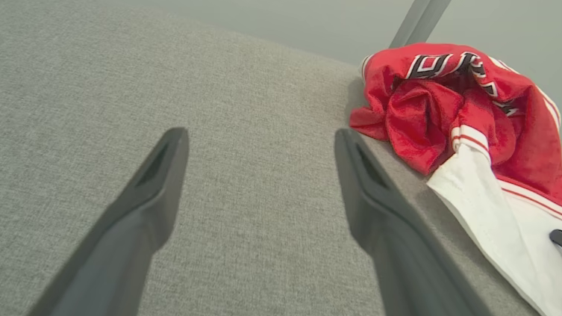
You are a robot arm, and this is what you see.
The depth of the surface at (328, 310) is 8.0 inches.
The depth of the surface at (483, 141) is 11.2 inches.
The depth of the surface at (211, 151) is 9.9 inches.
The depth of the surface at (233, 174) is 9.6 inches.
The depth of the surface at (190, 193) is 8.8 inches.
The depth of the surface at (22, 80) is 9.6 inches.
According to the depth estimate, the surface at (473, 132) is 11.2 inches from the camera.
